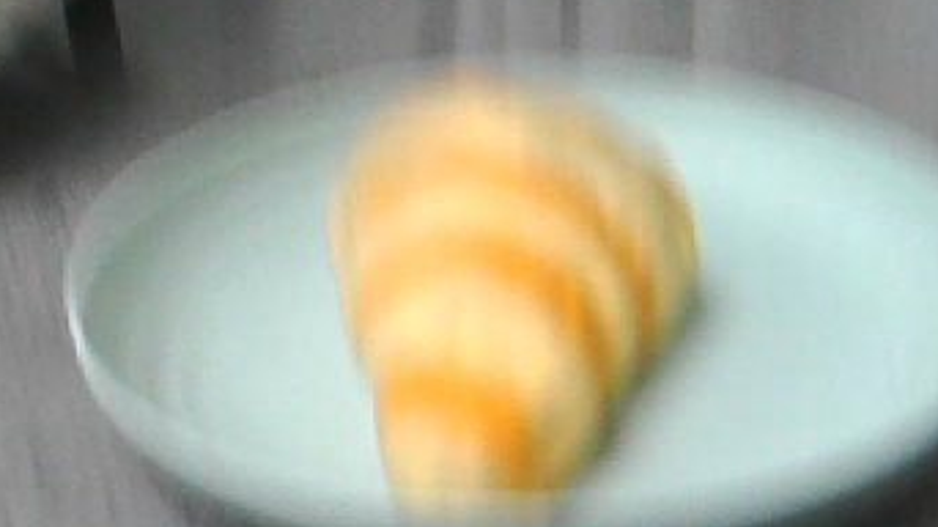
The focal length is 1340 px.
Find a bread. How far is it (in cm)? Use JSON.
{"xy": [516, 245], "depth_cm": 27.0}
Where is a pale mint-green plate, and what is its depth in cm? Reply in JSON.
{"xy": [846, 341], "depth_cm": 31.0}
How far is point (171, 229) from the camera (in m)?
0.324
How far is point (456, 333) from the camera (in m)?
0.257
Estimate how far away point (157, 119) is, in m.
0.441
